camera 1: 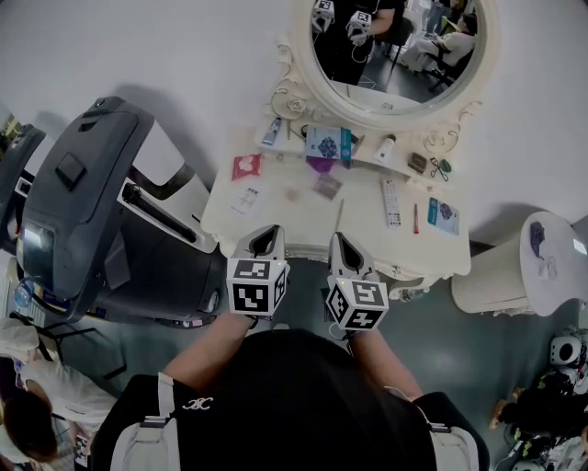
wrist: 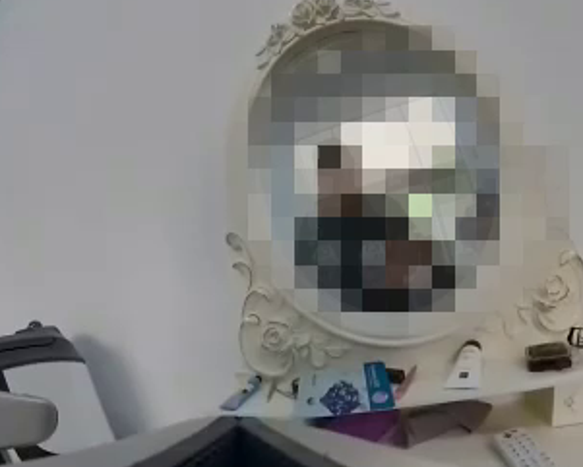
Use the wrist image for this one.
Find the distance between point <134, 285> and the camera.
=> Its depth is about 25.9 inches.
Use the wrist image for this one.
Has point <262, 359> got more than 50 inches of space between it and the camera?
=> No
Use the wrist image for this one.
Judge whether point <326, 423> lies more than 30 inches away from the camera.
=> No
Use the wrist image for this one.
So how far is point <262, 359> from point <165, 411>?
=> approx 13.2 inches
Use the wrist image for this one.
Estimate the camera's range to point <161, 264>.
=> Close to 25.1 inches.
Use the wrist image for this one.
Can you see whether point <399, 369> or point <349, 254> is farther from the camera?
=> I think point <349, 254>.
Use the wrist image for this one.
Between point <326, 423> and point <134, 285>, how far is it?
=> Best guess: 21.5 inches.
